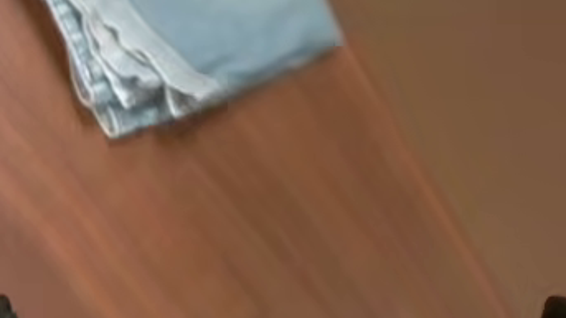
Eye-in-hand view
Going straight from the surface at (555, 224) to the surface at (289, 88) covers 32.0 cm.
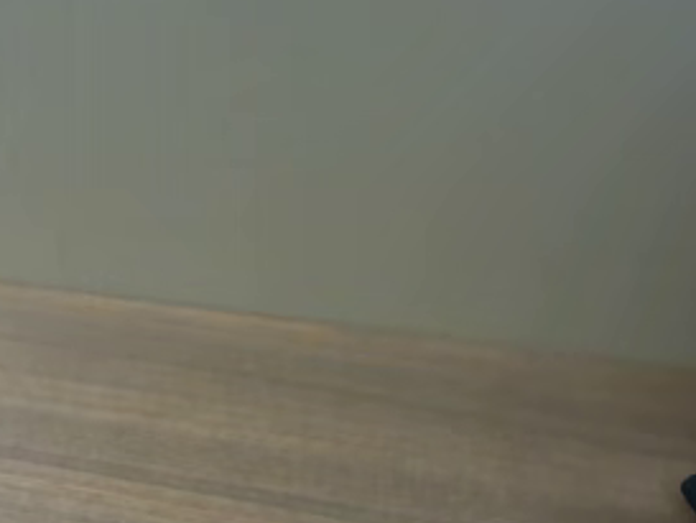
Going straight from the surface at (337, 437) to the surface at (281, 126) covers 21.8 cm.
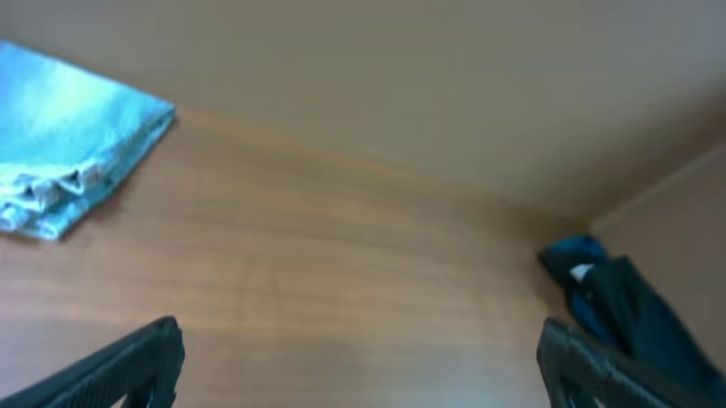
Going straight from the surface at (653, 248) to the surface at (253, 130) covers 98.0 cm.
